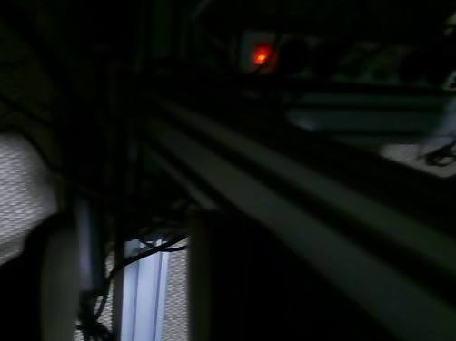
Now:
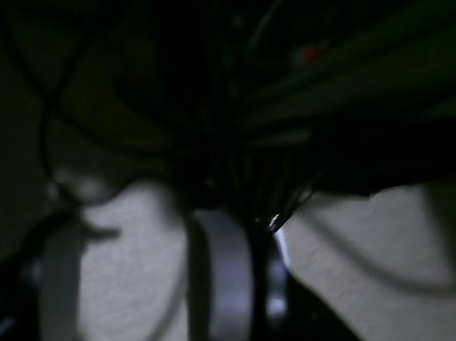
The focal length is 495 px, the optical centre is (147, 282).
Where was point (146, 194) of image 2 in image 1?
[15, 153]
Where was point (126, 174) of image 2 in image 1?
out of view
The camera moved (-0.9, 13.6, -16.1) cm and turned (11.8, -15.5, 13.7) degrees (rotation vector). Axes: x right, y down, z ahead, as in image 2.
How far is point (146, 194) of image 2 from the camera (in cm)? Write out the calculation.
Same point in image 1: (15, 153)
Lens distortion: small
Without the rotation = (15, 153) rotated by (-11.8, 15.5, -13.7) degrees = (140, 277)
Parallax in y = 277 - 194 = 83 px
Pixels from centre = 277 - 282 = -5 px
Depth = (focal length · move down - pixels from centre · move ahead) / parallax = (495 · 13.6 - (-5) · (-16.1)) / 83 = (6732 - 80.5) / 83 = 6651.5 / 83 = 80.1 cm
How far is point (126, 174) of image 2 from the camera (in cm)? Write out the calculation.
Same point in image 1: out of view, so can't triangulate
Estimated depth ≈ 79.1 cm
